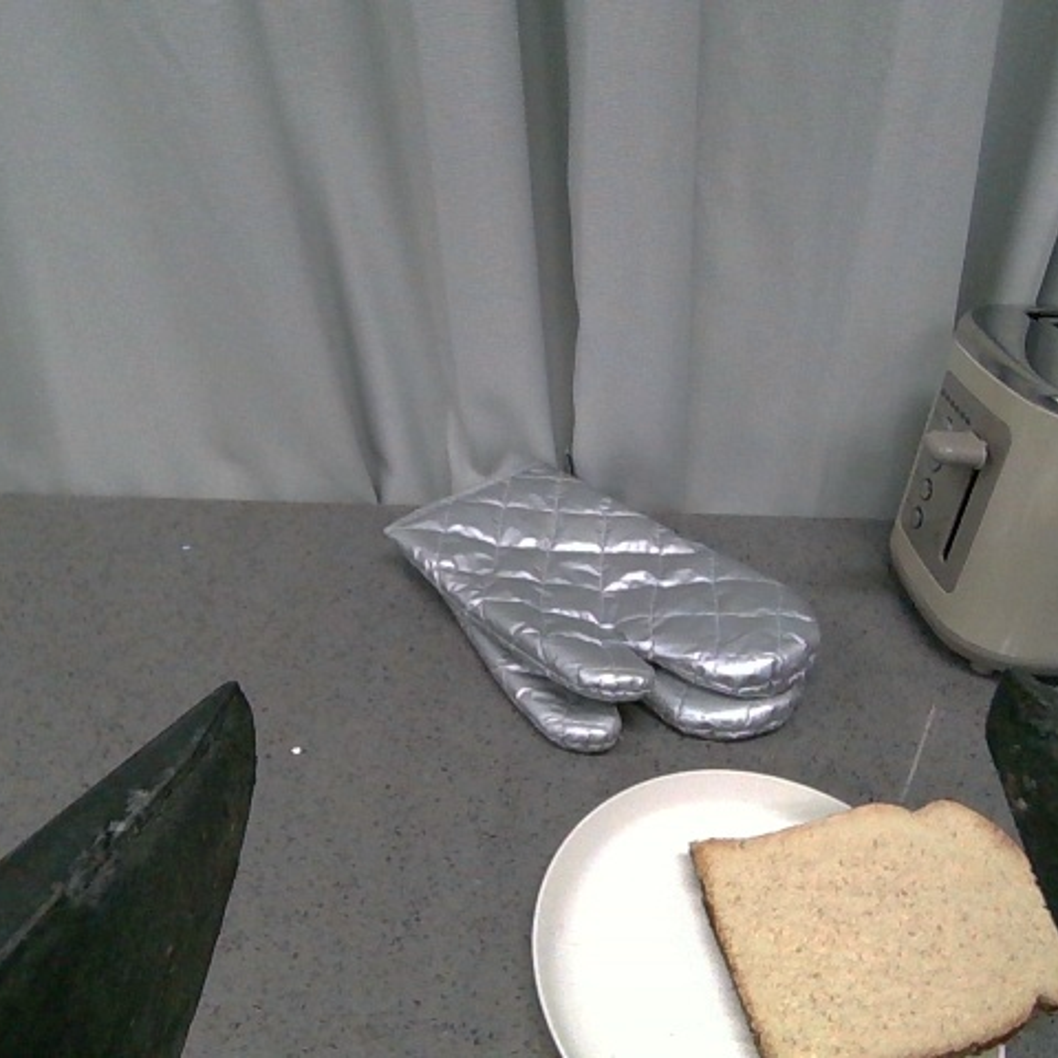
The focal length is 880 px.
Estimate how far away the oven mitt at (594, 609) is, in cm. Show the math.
True size: about 27.8 cm
Edges: (410, 515), (790, 710)
Size in pixels = sqrt((790 - 410)^2 + (710 - 515)^2) = 427 px
Distance = focal length * true size / size in pixels = 880 * 27.8 / 427 = 57.3 cm
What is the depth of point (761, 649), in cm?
48.1
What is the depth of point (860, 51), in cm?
51.0
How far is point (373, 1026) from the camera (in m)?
0.350
